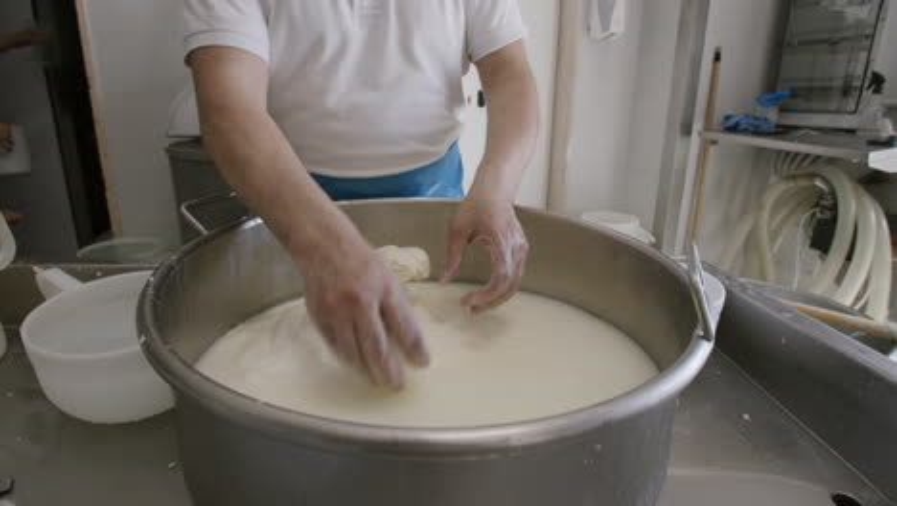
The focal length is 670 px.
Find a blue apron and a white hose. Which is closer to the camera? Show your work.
Blue apron: at (403, 183), depth ~ 116.2 cm
White hose: at (848, 232), depth ~ 221.1 cm
Depths: 116.2 < 221.1
Closer to the camera: blue apron
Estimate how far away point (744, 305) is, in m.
0.934
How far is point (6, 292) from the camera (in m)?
1.001
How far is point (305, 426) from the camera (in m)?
0.486
